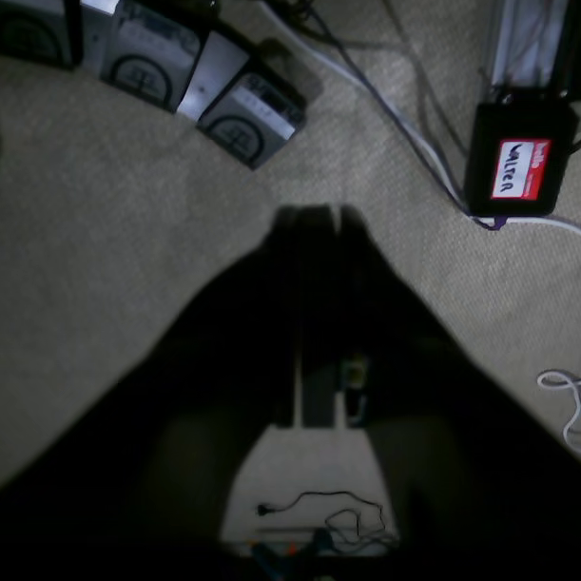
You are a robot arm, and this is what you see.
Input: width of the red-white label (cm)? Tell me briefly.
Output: Approximately 5.3 centimeters.
